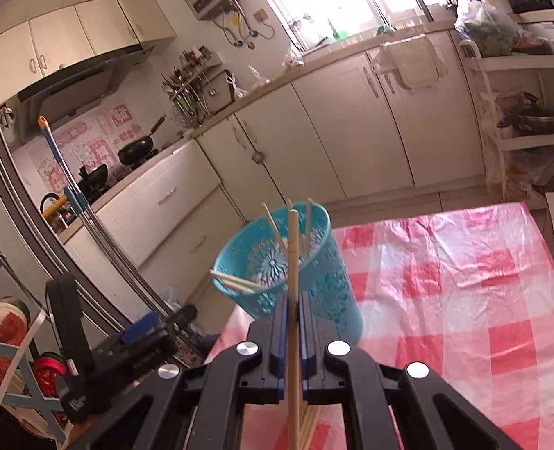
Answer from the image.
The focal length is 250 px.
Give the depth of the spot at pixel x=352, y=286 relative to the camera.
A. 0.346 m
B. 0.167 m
A.
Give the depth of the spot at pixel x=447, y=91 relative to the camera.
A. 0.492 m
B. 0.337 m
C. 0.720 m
C.
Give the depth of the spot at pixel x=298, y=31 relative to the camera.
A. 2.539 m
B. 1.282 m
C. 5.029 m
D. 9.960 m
B.
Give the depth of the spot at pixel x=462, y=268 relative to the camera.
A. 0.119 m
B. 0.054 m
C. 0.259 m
C.
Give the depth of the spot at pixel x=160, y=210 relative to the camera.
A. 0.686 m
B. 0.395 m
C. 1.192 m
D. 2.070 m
C.
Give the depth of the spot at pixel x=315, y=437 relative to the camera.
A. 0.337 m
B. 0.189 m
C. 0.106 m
B.
